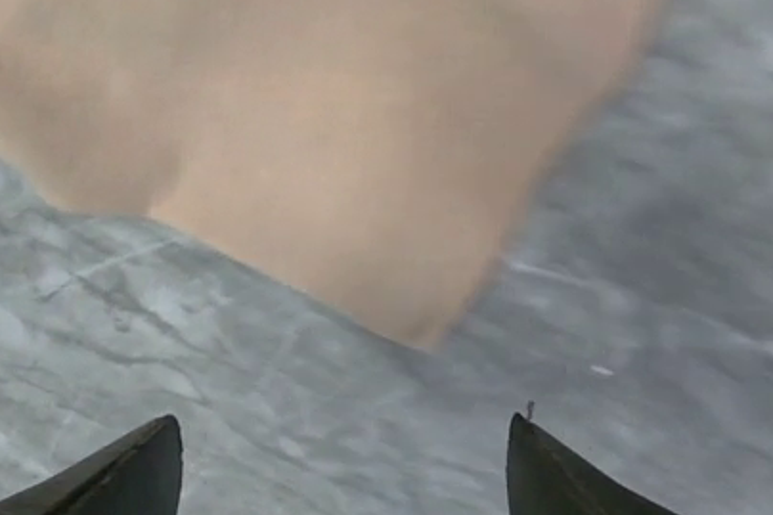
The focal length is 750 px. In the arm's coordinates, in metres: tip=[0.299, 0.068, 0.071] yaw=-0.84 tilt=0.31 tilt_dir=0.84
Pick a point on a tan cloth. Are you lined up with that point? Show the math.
Tan cloth: pixel (328, 79)
Spot straight below the gripper: (356, 298)
Gap right in the image ≈ -0.005 m
Gap up in the image ≈ 0.056 m
Image right, in the arm's axes = (cos(yaw), sin(yaw)) = (cos(-0.84), sin(-0.84)) = (0.667, -0.745)
Image up, in the arm's axes = (-sin(yaw), cos(yaw)) = (0.745, 0.667)
Move = gap right · image right + gap up · image up = -0.005 · (0.667, -0.745) + 0.056 · (0.745, 0.667) = (0.038, 0.041) m
New position = tip + move = (0.299, 0.068) + (0.038, 0.041) = (0.337, 0.109) m
Distance to move = √(0.038² + 0.041²) = 0.056 m
Lined up (within 0.02 m)? 0.056 ≥ 0.02, so no
